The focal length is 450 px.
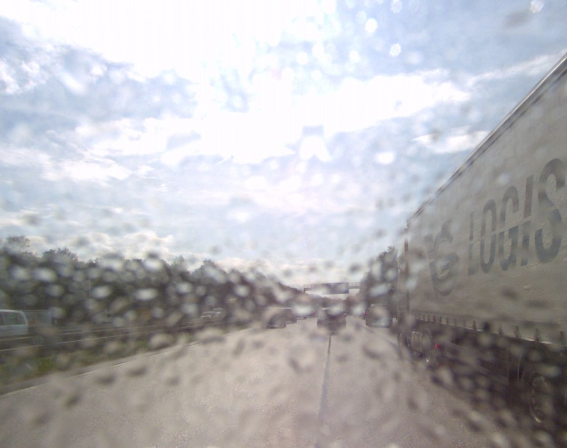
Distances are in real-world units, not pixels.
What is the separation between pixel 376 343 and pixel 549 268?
595 inches

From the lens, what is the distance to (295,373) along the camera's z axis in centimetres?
1018

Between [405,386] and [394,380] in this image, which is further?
[394,380]

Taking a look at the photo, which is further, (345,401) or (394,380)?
(394,380)

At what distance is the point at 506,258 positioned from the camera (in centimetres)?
573

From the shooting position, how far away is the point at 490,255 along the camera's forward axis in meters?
6.29

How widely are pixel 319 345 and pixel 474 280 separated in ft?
39.5

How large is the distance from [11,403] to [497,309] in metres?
7.86

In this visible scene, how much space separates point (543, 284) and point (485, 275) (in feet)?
6.03

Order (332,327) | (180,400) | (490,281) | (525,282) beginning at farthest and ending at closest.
(332,327) > (180,400) > (490,281) > (525,282)

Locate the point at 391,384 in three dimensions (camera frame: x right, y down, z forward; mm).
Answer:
(2148, 3073, 8347)

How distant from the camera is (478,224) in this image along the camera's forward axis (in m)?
6.85

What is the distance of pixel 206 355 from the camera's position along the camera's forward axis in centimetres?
1504

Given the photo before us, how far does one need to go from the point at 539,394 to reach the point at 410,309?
306 inches

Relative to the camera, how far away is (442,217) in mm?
9062

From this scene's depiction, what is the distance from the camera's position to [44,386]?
9300 mm

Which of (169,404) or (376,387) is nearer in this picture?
(169,404)

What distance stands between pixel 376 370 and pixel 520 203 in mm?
6256

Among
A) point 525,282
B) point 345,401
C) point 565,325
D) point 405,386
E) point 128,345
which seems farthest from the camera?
point 128,345

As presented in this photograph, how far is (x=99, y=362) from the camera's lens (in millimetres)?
13307

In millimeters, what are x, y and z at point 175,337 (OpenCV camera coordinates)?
(-4820, 5121, 20514)

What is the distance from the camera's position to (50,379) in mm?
10531

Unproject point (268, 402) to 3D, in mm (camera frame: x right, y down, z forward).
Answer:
(-231, 2860, 7022)
